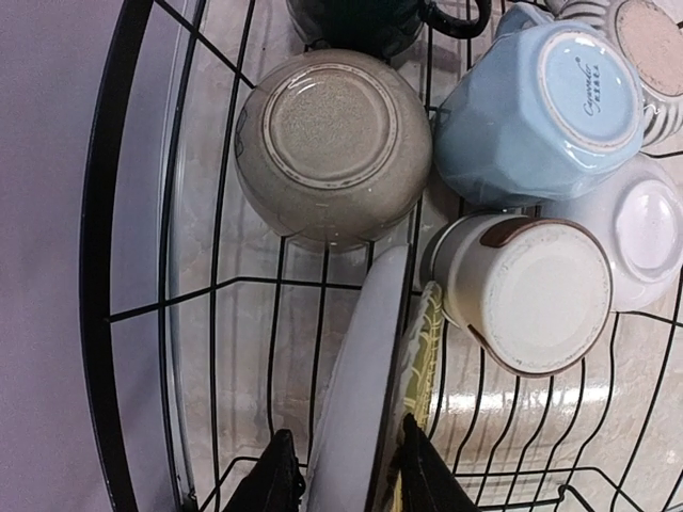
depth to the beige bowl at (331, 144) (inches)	6.2
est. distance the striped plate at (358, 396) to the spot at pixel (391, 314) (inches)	0.9
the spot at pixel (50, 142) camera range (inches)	6.3
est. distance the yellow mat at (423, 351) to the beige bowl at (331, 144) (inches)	3.7
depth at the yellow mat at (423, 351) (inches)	4.6
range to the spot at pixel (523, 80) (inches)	4.2
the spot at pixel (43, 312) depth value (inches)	6.5
